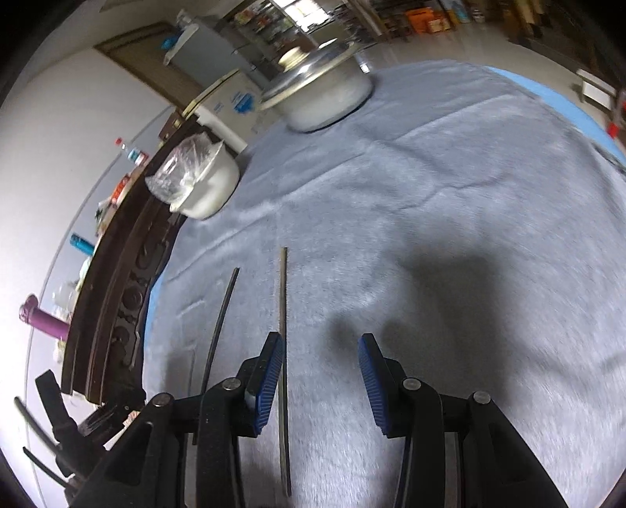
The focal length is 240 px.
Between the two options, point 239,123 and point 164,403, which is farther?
point 239,123

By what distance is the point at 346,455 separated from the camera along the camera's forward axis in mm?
130

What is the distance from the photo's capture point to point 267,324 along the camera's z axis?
22.7cm

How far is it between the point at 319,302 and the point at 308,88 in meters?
0.305

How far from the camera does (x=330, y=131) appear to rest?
0.330 m

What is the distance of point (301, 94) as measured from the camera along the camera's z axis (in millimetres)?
283

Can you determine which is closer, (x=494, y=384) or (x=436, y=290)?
(x=494, y=384)

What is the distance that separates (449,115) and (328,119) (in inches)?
7.66

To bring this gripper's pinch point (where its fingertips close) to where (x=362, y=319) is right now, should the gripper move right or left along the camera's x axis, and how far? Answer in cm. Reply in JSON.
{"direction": "right", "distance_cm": 3.2}

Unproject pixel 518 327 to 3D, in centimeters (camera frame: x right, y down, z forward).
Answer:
(12.0, 3.1, 10.3)

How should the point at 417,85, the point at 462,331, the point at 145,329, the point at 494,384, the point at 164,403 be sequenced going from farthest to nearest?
the point at 145,329
the point at 417,85
the point at 462,331
the point at 494,384
the point at 164,403

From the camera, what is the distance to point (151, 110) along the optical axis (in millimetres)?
1415

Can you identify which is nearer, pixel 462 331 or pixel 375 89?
pixel 462 331

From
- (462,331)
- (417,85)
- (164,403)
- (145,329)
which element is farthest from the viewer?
(145,329)

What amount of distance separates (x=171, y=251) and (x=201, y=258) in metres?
0.269

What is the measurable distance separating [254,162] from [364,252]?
0.388 metres

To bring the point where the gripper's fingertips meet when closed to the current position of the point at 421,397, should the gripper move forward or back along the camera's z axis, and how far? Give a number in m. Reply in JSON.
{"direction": "back", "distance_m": 0.062}

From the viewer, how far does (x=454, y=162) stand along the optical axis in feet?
0.576

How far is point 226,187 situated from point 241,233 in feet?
0.533

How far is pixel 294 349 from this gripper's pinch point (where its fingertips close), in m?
0.074

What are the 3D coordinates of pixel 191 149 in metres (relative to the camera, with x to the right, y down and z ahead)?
(-0.237, -0.238, 0.364)

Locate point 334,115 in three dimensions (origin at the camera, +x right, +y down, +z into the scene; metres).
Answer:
(0.028, -0.253, 0.318)

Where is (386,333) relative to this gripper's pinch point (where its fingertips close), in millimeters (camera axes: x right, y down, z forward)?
(46, 3, 27)

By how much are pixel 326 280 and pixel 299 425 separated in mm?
123

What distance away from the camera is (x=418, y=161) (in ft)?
0.655

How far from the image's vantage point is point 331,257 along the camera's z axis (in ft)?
0.706

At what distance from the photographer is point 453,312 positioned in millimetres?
134
